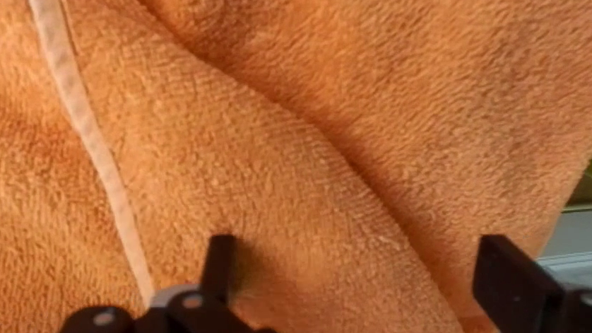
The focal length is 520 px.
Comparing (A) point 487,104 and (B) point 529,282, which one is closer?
(B) point 529,282

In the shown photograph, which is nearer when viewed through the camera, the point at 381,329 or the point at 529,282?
the point at 529,282

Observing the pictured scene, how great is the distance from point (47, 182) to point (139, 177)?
0.031 meters

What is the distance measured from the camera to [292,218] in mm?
158

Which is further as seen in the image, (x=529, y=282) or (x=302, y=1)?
(x=302, y=1)

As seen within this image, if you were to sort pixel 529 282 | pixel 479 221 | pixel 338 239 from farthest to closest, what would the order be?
pixel 479 221 > pixel 338 239 > pixel 529 282

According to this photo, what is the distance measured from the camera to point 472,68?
0.581 ft

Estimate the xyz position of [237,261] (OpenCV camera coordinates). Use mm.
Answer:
(-18, 30, 158)

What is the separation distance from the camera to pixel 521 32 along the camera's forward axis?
0.578 ft

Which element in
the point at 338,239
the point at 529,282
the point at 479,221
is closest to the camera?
the point at 529,282

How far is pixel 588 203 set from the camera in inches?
55.43

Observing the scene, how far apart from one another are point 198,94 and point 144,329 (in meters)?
0.070

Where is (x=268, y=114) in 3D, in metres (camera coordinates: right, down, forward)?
(-0.009, -0.015, 0.157)

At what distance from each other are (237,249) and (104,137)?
5.2 centimetres

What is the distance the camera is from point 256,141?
15.6 cm

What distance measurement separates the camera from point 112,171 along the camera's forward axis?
152 millimetres

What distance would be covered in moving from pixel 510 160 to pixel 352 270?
7.5 centimetres

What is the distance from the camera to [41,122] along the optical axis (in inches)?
6.10

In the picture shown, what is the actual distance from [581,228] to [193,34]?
4.551 feet

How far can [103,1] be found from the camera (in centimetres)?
15.7

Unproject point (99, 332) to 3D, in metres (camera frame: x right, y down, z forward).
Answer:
(-0.040, 0.034, 0.101)

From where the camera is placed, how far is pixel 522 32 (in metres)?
0.176

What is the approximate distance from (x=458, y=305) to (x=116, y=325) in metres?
0.151
